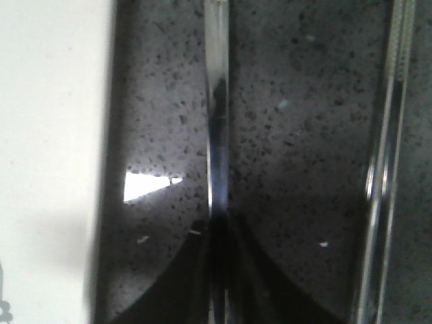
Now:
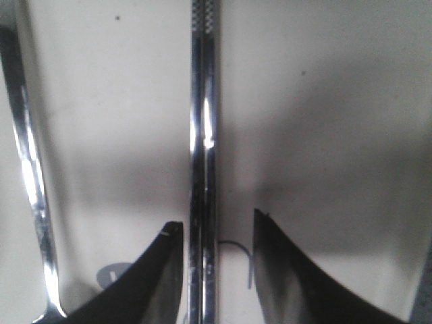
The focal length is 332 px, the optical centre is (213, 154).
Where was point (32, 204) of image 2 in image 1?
out of view
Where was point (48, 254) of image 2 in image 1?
out of view
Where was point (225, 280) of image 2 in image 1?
out of view
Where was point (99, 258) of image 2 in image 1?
out of view
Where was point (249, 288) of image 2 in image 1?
out of view
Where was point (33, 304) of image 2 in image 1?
out of view
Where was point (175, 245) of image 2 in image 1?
on the gripper
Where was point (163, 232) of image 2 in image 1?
on the gripper
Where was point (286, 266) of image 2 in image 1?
on the gripper
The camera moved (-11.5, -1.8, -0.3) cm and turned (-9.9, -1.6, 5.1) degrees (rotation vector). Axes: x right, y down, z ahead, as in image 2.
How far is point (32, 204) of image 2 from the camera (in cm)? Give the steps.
In image 1: out of view, so can't triangulate
Depth ≈ 13.7 cm
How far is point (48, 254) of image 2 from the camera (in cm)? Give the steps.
In image 1: out of view, so can't triangulate
Depth ≈ 14.2 cm
